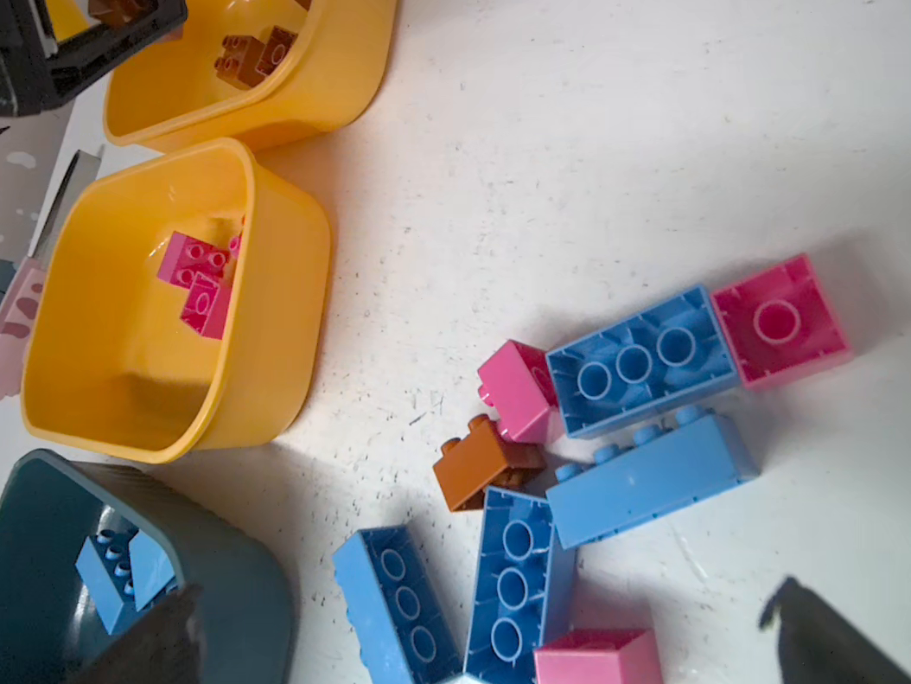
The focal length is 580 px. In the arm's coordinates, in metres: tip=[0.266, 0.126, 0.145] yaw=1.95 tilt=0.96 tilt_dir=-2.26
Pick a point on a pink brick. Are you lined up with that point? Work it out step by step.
Pink brick: pixel (785, 339)
Going straight down, the gripper lands at: (714, 565)
Offset right in the image ≈ 0.036 m
Offset up in the image ≈ 0.063 m
Image right, in the arm's axes = (cos(yaw), sin(yaw)) = (cos(1.95), sin(1.95)) = (-0.370, 0.929)
Image up, in the arm's axes = (-sin(yaw), cos(yaw)) = (-0.929, -0.370)
Move = offset right * image right + offset up * image up = 0.036 * (-0.370, 0.929) + 0.063 * (-0.929, -0.370) = (-0.072, 0.010) m
Goal = tip + move = (0.266, 0.126) + (-0.072, 0.010) = (0.194, 0.136) m
Length of the move = sqrt((-0.072)^2 + 0.010^2) = 0.073 m
Lined up (within 0.02 m)? 0.073 >= 0.02, so no
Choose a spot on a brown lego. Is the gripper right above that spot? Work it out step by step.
Brown lego: pixel (480, 461)
Going straight down, the gripper lands at: (714, 565)
Offset right in the image ≈ -0.075 m
Offset up in the image ≈ 0.033 m
Image right, in the arm's axes = (cos(yaw), sin(yaw)) = (cos(1.95), sin(1.95)) = (-0.370, 0.929)
Image up, in the arm's axes = (-sin(yaw), cos(yaw)) = (-0.929, -0.370)
Move = offset right * image right + offset up * image up = -0.075 * (-0.370, 0.929) + 0.033 * (-0.929, -0.370) = (-0.003, -0.082) m
Goal = tip + move = (0.266, 0.126) + (-0.003, -0.082) = (0.263, 0.044) m
Length of the move = sqrt((-0.003)^2 + (-0.082)^2) = 0.082 m
Lined up (within 0.02 m)? 0.082 >= 0.02, so no
